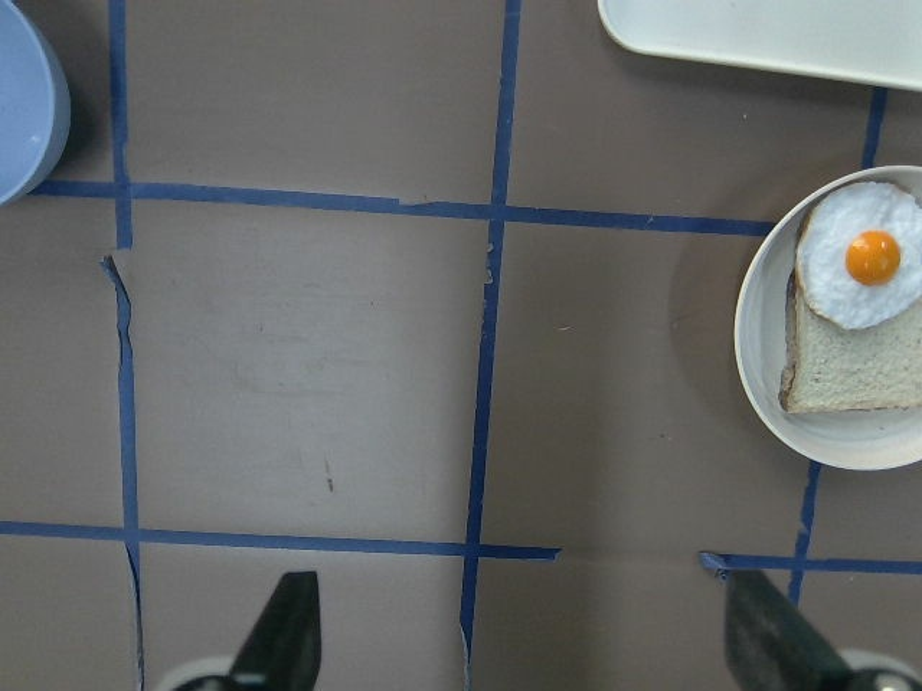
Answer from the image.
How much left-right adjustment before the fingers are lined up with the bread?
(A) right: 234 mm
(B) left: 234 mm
A
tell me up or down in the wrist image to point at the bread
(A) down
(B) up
B
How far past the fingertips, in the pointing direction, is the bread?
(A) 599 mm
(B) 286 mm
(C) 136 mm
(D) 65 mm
B
